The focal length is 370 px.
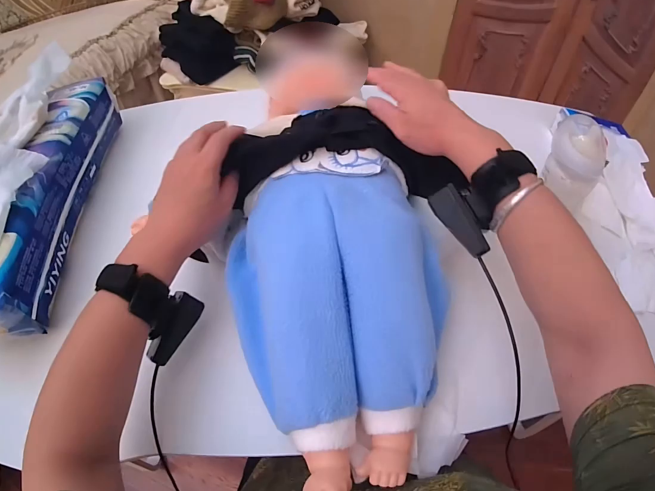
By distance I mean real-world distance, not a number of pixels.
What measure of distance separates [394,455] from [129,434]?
0.24m

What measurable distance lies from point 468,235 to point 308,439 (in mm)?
213

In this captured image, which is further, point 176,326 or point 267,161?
point 267,161

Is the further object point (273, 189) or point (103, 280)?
point (273, 189)

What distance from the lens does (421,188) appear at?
387 mm

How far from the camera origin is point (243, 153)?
1.168 feet

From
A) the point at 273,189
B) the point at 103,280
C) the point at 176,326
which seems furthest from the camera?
the point at 273,189

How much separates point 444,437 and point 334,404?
0.448 feet

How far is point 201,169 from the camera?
30.7 centimetres

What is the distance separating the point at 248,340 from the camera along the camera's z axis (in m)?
0.30

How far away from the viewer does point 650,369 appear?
0.579ft

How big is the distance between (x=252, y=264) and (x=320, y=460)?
0.587 feet

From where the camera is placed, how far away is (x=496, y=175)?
0.28 metres

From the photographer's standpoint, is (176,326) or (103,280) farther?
(176,326)

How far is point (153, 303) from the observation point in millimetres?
273

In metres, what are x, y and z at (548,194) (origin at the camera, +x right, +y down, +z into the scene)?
(0.180, -0.045, 0.262)

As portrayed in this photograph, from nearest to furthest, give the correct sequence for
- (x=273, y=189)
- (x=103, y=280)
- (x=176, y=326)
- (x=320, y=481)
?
(x=320, y=481) → (x=103, y=280) → (x=176, y=326) → (x=273, y=189)

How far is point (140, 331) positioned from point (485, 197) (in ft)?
0.99

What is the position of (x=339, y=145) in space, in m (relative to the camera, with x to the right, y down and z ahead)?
(0.011, -0.096, 0.344)

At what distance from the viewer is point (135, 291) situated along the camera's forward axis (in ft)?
0.83

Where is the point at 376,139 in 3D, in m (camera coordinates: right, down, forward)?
(0.048, -0.106, 0.358)

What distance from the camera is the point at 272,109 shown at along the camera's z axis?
0.44 m

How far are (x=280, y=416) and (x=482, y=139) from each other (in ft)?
0.96
